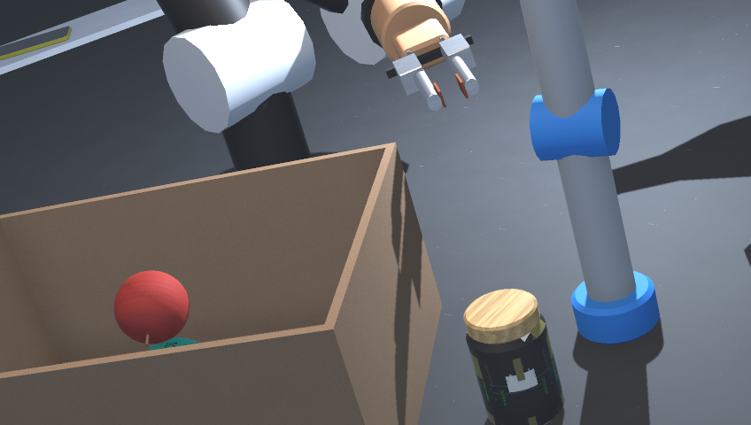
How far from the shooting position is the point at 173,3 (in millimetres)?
1333

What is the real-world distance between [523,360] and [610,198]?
15.8 cm

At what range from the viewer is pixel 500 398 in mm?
987

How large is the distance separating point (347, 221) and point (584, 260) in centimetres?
22.8

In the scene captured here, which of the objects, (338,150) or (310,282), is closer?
(310,282)

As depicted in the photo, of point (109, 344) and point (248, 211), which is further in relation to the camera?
point (109, 344)

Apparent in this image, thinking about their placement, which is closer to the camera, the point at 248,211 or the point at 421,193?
the point at 248,211

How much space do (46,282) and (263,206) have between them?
24.2 cm

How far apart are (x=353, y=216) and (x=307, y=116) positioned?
23.54 inches

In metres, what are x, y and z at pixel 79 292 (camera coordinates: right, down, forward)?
(-0.287, 0.078, 1.256)

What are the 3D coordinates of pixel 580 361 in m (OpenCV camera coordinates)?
(0.169, 0.123, 1.065)

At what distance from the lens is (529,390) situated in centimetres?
97.9

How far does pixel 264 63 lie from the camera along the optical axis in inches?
52.18

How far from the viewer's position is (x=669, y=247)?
3.901ft

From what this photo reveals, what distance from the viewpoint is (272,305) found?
122.8 centimetres

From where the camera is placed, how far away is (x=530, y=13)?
3.169ft

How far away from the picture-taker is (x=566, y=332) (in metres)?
1.110

